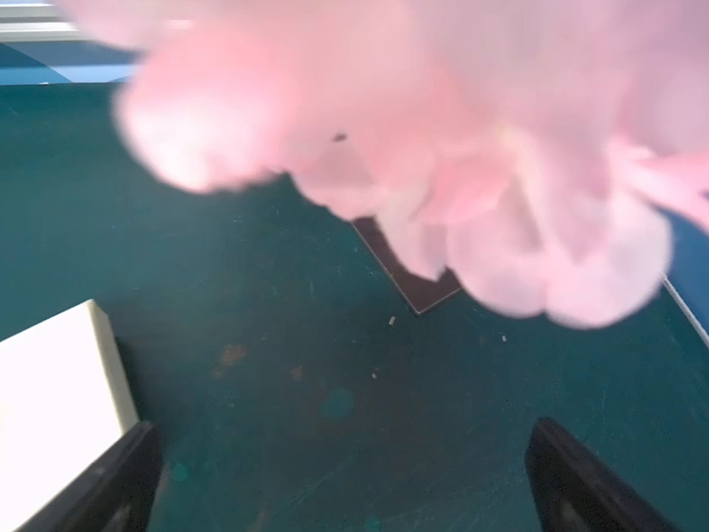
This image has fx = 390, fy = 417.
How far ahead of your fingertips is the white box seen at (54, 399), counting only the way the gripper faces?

0.068 m forward.

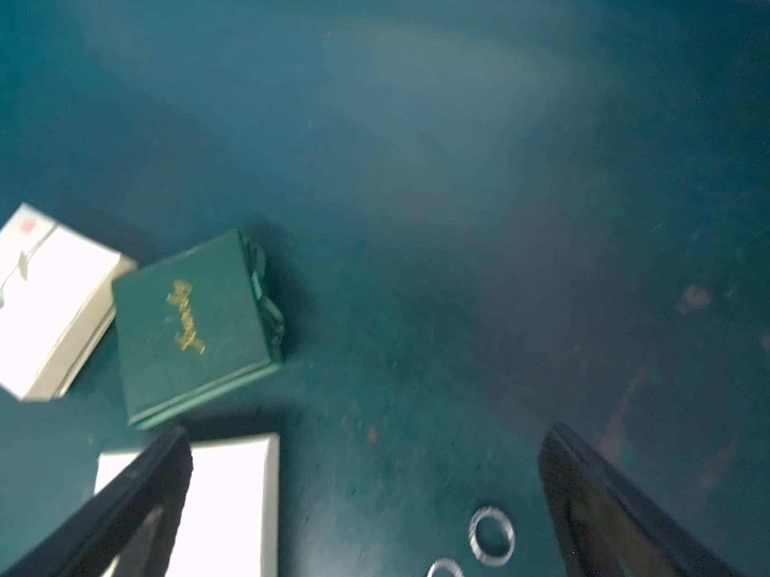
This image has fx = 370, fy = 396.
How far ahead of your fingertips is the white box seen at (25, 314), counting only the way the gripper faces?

0.127 m forward.

